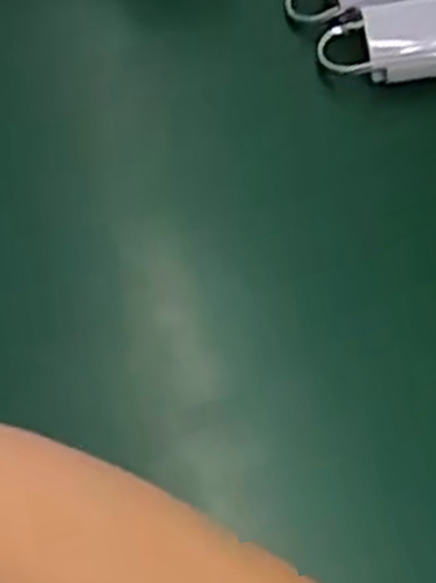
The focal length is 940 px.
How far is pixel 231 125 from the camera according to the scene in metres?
0.551

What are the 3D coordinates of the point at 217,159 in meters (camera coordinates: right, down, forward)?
(0.000, -0.074, 0.559)

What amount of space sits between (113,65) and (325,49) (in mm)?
124

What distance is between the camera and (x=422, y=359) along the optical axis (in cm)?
59.8

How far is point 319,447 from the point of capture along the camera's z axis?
62.1 centimetres

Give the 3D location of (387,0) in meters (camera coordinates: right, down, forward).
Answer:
(0.088, -0.147, 0.508)

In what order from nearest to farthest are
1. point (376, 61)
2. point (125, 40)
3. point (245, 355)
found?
point (376, 61), point (125, 40), point (245, 355)

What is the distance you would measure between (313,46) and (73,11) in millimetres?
141

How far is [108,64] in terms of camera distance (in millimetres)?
560

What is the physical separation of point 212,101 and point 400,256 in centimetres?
14.1

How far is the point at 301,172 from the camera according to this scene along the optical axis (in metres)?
0.554

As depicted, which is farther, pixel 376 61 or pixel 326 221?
pixel 326 221

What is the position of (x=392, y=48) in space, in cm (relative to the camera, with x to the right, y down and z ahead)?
(8.7, -11.9, 48.7)

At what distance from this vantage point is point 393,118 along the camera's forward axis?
0.526 m

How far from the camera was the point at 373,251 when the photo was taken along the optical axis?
0.573 metres

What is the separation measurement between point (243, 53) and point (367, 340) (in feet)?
0.612

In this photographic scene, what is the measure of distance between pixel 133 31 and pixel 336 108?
0.124 metres

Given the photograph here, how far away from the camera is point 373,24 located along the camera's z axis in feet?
1.626

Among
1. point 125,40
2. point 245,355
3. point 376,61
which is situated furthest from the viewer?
point 245,355

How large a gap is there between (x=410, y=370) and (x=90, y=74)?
0.861 feet

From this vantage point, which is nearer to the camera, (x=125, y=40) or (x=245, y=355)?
(x=125, y=40)

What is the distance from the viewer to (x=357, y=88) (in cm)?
51.8
